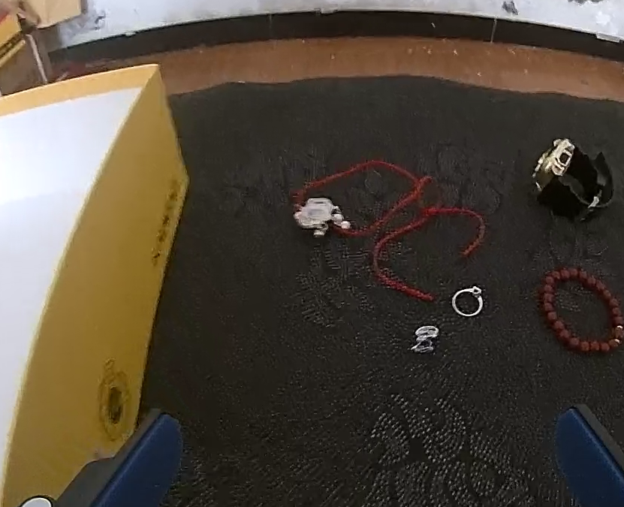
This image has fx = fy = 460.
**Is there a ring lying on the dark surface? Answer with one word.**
Yes

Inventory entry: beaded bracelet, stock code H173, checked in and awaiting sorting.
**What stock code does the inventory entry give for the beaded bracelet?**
The stock code given is H173.

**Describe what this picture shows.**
A gripper is above a dark patterned cloth holding a corded charm, a ring, a small silvery piece, a beaded bracelet and a watch-like item with a black band, with a yellow-sided box at the left.

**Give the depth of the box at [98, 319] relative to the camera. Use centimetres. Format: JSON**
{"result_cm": 20.5}

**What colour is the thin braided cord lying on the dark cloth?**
Bright red

